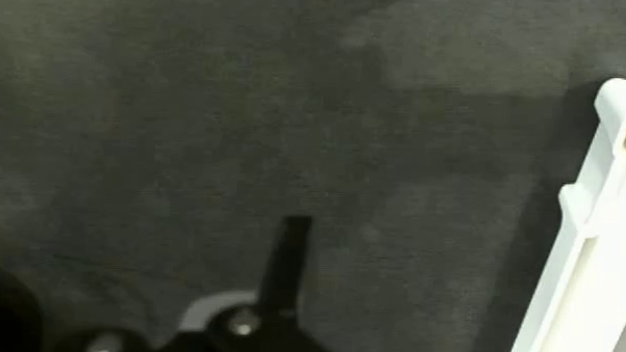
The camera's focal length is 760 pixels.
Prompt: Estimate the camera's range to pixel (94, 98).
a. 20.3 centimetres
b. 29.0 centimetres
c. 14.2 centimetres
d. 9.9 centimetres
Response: b. 29.0 centimetres

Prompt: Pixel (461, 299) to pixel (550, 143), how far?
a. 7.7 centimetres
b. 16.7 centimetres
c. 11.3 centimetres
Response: a. 7.7 centimetres

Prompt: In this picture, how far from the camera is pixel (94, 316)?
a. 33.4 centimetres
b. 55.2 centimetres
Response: a. 33.4 centimetres

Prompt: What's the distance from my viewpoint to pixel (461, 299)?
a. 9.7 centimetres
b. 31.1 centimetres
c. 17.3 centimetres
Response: b. 31.1 centimetres

